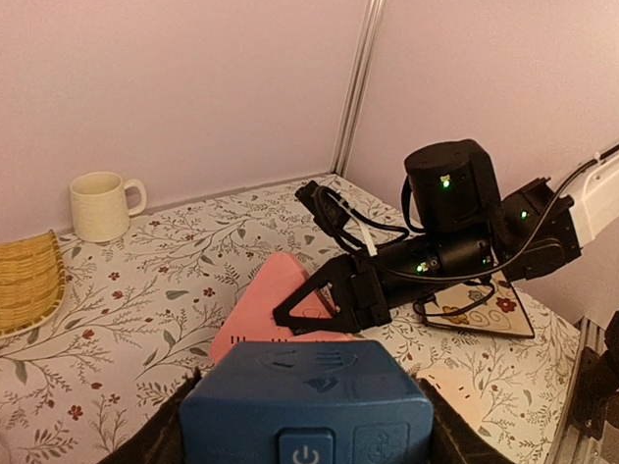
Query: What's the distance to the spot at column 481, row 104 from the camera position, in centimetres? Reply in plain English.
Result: The spot at column 481, row 104 sits 59.8 centimetres from the camera.
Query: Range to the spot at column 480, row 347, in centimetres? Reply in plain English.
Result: From the viewpoint of this photo, the spot at column 480, row 347 is 42.9 centimetres away.
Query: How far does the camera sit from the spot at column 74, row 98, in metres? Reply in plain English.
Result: The depth of the spot at column 74, row 98 is 0.397 metres.
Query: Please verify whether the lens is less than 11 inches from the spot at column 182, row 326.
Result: no
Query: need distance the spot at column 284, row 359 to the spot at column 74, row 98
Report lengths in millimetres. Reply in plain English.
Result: Taking depth into account, the spot at column 284, row 359 and the spot at column 74, row 98 are 524 millimetres apart.
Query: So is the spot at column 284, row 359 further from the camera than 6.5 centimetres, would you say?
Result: yes
